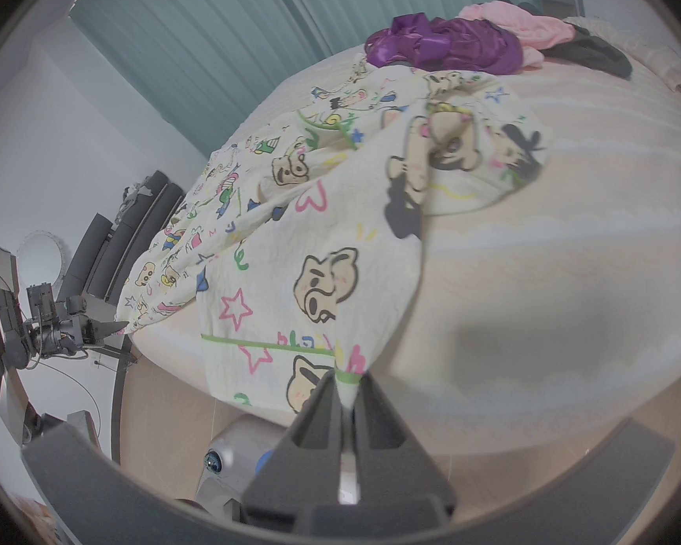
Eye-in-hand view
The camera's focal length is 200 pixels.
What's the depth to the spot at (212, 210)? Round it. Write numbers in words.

twenty-four centimetres

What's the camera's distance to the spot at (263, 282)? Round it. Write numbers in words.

twelve centimetres

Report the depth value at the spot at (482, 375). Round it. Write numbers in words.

seven centimetres

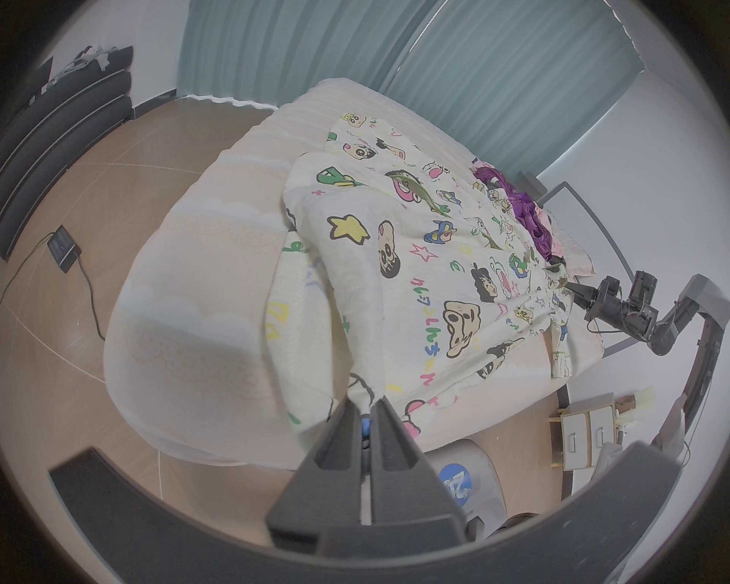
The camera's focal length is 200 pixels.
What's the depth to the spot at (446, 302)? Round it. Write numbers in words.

fourteen centimetres

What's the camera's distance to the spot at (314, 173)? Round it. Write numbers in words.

fourteen centimetres

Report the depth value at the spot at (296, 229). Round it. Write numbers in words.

twelve centimetres

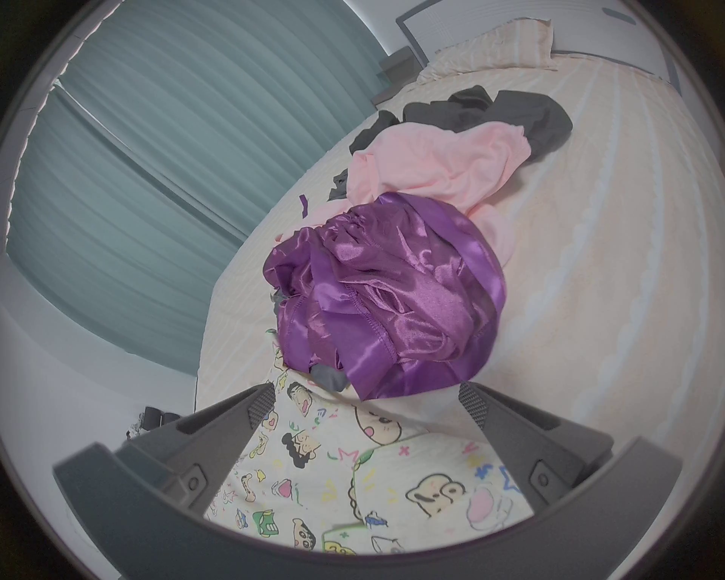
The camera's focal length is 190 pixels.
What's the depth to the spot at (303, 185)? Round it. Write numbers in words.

seventy-seven centimetres

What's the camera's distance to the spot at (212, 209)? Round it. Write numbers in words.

one hundred three centimetres

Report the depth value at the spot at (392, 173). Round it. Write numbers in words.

twenty-one centimetres

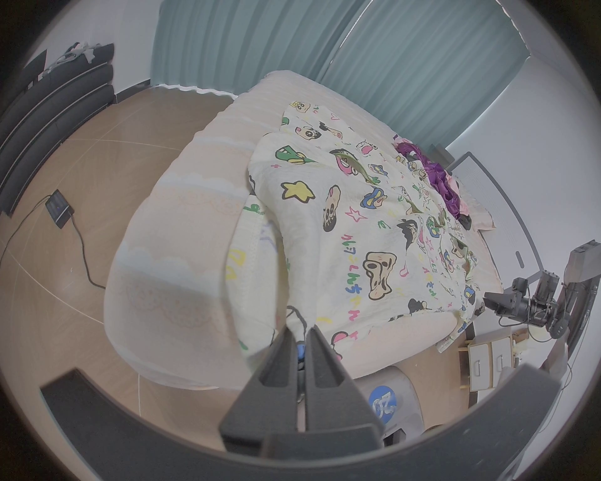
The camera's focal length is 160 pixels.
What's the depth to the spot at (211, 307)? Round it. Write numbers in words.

eight centimetres

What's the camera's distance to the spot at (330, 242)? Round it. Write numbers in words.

thirteen centimetres

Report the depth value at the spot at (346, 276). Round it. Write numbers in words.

twelve centimetres

